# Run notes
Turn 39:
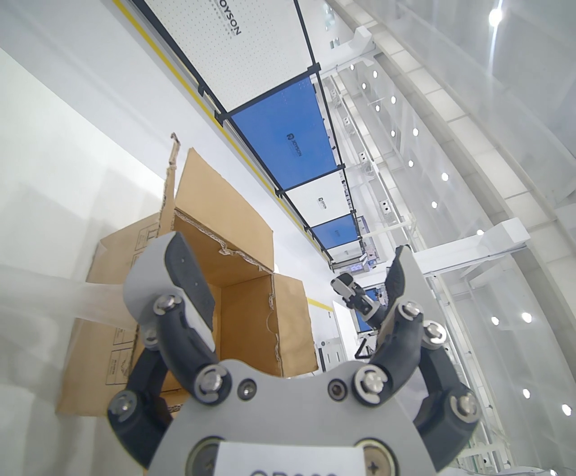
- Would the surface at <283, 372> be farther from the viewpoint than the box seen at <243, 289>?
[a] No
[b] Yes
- [a] No
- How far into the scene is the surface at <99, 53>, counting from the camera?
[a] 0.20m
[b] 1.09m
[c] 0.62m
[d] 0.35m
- [b] 1.09m
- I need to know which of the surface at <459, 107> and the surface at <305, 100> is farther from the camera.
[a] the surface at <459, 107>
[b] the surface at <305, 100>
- [a] the surface at <459, 107>
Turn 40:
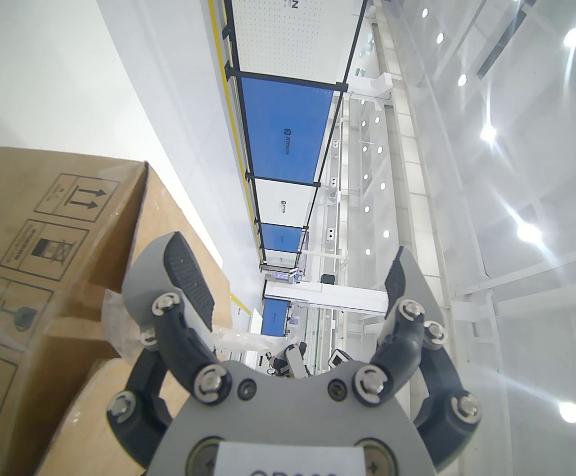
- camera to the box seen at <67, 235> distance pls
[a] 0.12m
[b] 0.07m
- [a] 0.12m
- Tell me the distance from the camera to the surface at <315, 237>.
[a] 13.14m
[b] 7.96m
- [b] 7.96m
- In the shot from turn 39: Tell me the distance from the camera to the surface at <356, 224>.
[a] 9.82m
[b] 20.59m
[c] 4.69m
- [c] 4.69m
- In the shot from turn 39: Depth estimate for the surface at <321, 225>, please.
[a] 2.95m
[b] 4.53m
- [b] 4.53m
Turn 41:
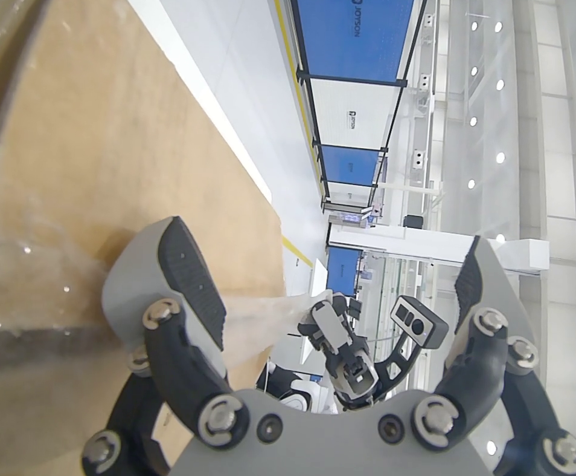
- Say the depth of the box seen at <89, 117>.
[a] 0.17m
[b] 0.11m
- [b] 0.11m
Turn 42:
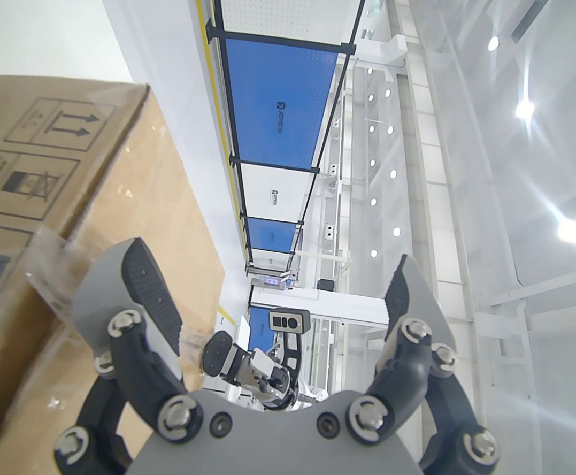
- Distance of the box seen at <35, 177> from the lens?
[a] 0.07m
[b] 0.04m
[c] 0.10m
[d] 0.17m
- [c] 0.10m
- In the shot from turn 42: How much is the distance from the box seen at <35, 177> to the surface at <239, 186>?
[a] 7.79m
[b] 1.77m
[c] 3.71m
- [c] 3.71m
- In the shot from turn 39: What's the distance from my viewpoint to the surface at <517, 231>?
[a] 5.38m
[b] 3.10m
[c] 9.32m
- [a] 5.38m
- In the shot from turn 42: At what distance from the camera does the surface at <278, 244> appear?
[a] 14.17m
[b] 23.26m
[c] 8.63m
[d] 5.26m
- [d] 5.26m
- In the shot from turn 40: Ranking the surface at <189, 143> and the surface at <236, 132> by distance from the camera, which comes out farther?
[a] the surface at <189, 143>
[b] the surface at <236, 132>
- [b] the surface at <236, 132>
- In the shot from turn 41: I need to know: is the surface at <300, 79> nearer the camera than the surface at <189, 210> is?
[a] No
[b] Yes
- [a] No
